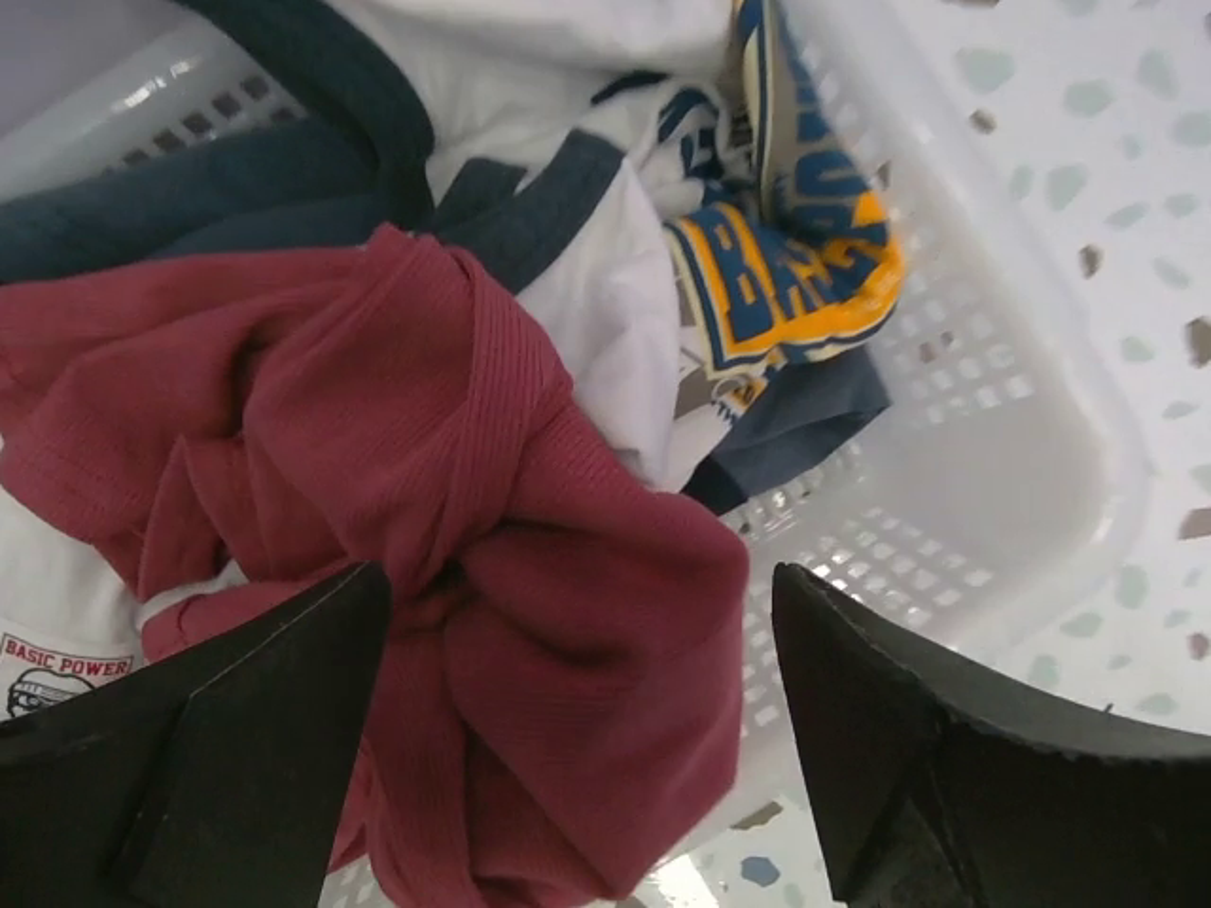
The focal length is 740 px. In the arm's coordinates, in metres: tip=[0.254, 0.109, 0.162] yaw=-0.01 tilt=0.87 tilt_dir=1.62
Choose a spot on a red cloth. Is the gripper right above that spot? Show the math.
Red cloth: pixel (299, 415)
Where the gripper would land: (578, 580)
Offset right in the image ≈ -0.057 m
Offset up in the image ≈ 0.033 m
Image right, in the arm's axes = (cos(yaw), sin(yaw)) = (cos(-0.01), sin(-0.01)) = (1.000, -0.010)
Image up, in the arm's axes = (-sin(yaw), cos(yaw)) = (0.010, 1.000)
Move = offset right × image right + offset up × image up = -0.057 × (1.000, -0.010) + 0.033 × (0.010, 1.000) = (-0.057, 0.034) m
Goal = tip + move = (0.254, 0.109) + (-0.057, 0.034) = (0.197, 0.143) m
Length of the move = √((-0.057)² + 0.034²) = 0.066 m
Lined up (within 0.02 m)? 0.066 ≥ 0.02, so no
